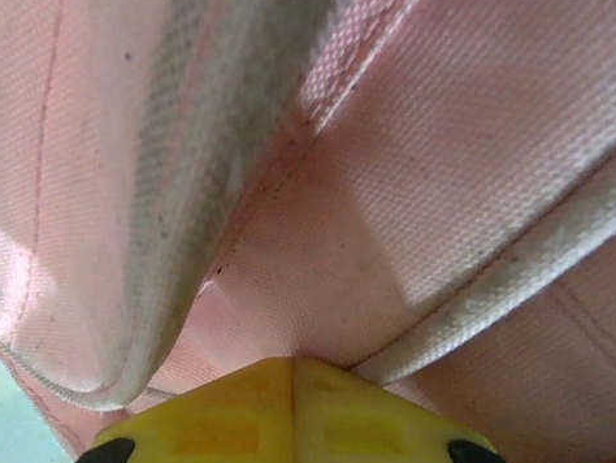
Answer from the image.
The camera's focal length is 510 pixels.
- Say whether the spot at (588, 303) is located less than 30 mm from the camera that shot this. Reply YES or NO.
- NO.
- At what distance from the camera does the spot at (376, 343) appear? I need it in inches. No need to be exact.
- 3 in.
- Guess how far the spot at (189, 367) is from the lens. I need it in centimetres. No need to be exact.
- 12 cm.
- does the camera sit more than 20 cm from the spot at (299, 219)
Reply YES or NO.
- NO.
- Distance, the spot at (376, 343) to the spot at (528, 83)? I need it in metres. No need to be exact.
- 0.04 m.
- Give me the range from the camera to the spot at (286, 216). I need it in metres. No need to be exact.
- 0.08 m.
